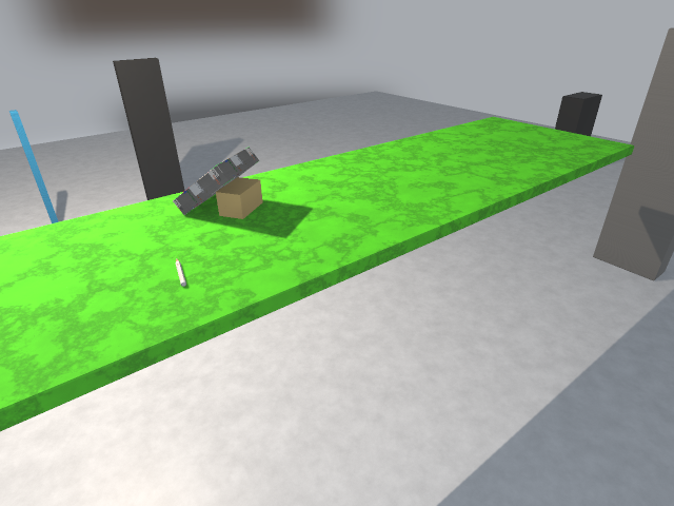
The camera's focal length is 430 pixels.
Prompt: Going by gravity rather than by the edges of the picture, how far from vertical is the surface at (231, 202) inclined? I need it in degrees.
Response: 0°

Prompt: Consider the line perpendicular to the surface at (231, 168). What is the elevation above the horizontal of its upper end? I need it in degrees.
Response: 36°

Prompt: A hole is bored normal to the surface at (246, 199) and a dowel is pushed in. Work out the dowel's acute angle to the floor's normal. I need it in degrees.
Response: 90°

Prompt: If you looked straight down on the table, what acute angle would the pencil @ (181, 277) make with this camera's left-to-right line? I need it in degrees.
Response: 65°

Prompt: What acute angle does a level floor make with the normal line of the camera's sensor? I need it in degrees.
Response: 30°

